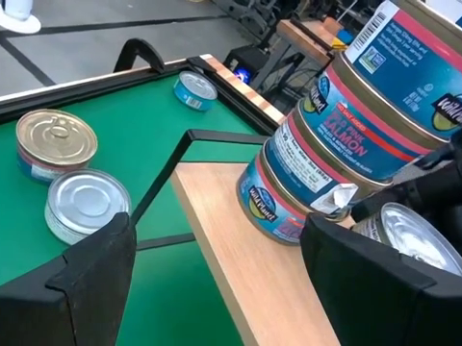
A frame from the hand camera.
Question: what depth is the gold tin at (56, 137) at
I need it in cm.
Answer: 35.6 centimetres

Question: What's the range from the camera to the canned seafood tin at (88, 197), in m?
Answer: 0.334 metres

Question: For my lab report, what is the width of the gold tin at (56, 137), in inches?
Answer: 3.4 inches

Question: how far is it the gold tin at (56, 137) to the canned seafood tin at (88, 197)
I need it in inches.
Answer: 3.3 inches

